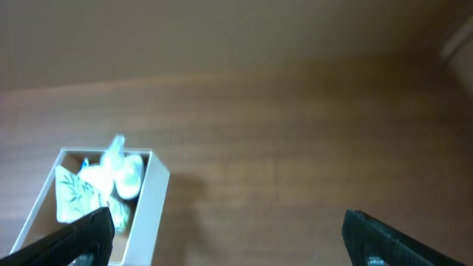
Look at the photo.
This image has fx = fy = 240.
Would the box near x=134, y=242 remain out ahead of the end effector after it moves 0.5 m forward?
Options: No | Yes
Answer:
No
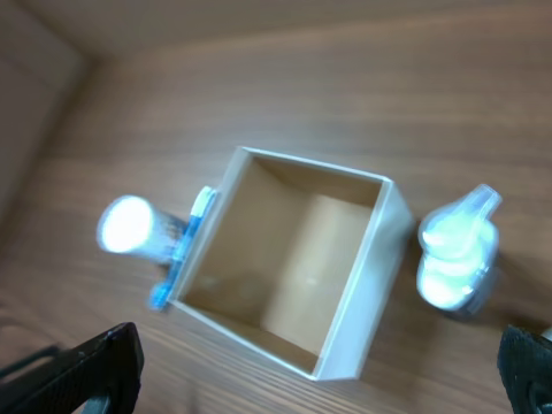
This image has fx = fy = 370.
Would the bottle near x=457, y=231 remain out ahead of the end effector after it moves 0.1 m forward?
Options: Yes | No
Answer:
Yes
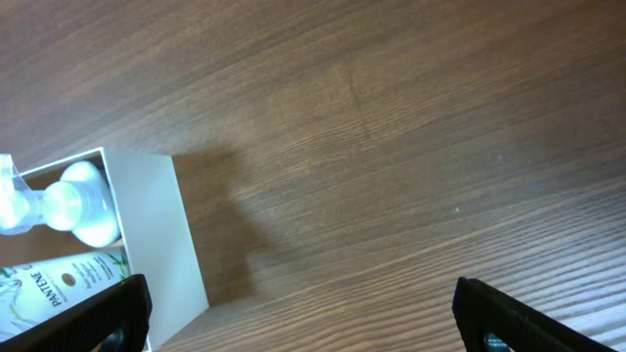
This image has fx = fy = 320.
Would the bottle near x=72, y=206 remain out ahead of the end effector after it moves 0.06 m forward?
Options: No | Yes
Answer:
Yes
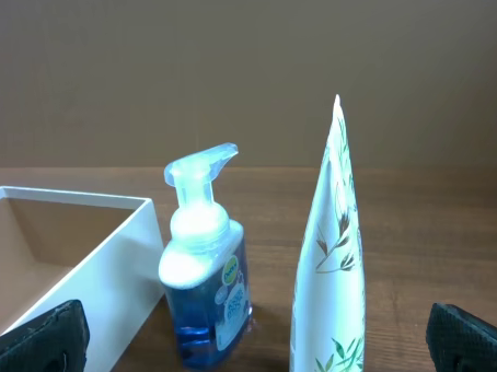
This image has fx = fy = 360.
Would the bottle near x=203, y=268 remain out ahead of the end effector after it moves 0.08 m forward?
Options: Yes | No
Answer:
Yes
